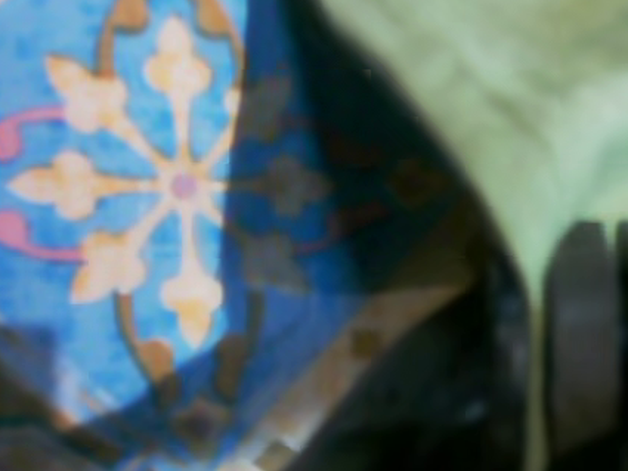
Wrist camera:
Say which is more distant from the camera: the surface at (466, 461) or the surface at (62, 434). The surface at (62, 434).
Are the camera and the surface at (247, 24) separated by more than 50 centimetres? No.
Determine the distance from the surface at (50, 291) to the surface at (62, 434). 2.9 centimetres.
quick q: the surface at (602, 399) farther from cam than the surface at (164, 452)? No.
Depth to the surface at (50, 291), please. 18.5 centimetres.
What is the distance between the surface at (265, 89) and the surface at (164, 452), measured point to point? 8.1 centimetres.
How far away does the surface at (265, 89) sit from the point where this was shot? 19.0 centimetres.
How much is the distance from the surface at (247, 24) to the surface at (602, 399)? 12.6 centimetres.
